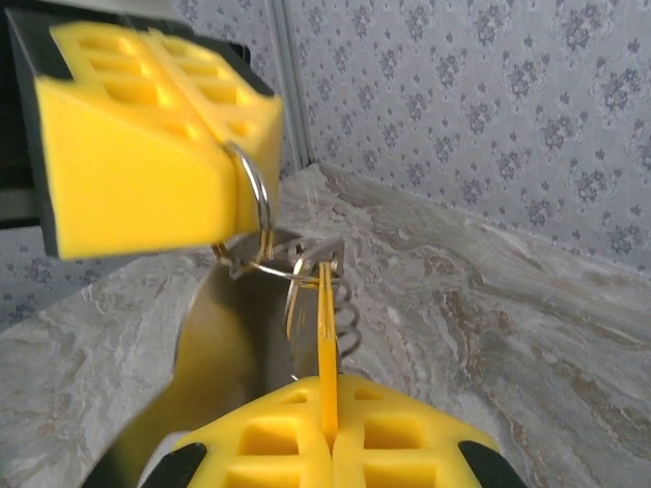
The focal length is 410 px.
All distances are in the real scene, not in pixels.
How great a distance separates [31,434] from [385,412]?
0.562 m

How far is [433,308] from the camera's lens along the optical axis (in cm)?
54.2

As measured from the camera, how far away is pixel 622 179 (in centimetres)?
51.7

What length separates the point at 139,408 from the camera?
18.70 inches

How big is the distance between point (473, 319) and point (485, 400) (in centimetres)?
11.4

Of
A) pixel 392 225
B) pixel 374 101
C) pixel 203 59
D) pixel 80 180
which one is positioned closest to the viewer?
pixel 80 180

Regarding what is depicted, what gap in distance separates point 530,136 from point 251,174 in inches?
23.92

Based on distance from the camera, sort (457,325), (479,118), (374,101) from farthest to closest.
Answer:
(374,101)
(479,118)
(457,325)

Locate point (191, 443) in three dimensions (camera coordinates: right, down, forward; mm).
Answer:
(-22, 32, 65)

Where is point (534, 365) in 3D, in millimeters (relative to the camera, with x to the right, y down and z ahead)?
(236, 137, 454)

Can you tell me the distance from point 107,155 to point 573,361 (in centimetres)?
51.7

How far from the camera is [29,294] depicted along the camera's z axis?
682 millimetres

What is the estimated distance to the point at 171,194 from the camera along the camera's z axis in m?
0.072

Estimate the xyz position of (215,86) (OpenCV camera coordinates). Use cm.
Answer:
(-2.5, -3.6, 9.3)

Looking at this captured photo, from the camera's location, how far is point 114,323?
0.598 m

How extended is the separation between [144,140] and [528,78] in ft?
1.967

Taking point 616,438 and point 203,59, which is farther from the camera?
point 616,438

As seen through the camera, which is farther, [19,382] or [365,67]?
[365,67]

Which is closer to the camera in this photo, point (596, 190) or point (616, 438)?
point (616, 438)

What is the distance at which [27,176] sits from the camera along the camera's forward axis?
0.118m

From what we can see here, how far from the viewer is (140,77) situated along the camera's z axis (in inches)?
3.30

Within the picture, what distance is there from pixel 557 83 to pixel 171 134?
58.6 cm

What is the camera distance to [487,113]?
60.7 centimetres
